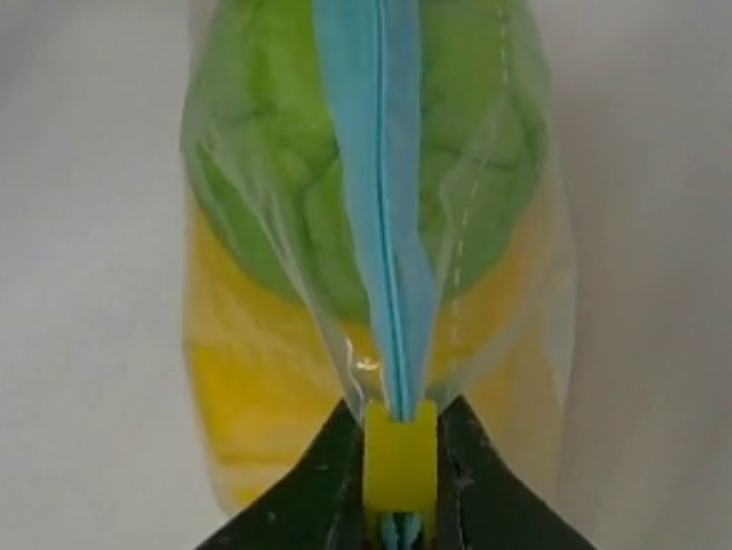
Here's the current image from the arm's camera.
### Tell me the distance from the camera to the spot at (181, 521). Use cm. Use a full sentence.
The camera sees the spot at (181, 521) at a depth of 29.9 cm.

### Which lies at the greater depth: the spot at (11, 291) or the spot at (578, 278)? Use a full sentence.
Between the spot at (578, 278) and the spot at (11, 291), the one that lies farther from the camera is the spot at (11, 291).

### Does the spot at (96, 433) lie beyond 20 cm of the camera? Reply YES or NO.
YES

